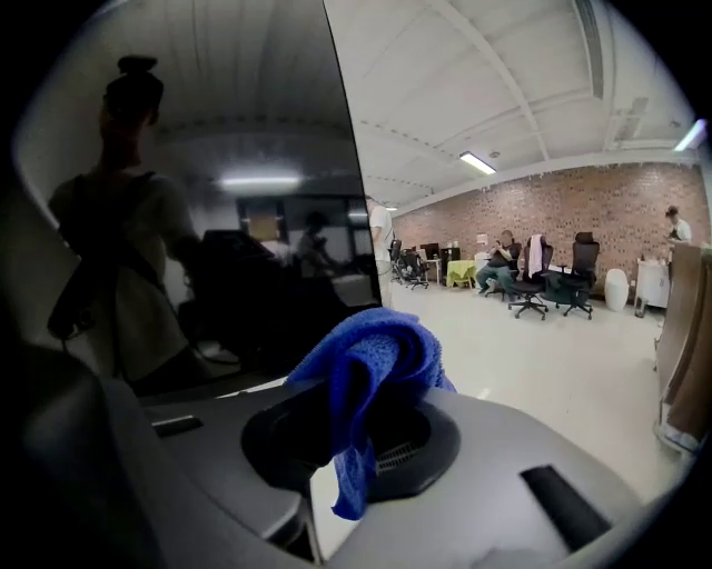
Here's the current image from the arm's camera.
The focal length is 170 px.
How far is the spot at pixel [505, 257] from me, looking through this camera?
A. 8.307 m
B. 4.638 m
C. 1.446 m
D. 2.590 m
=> D
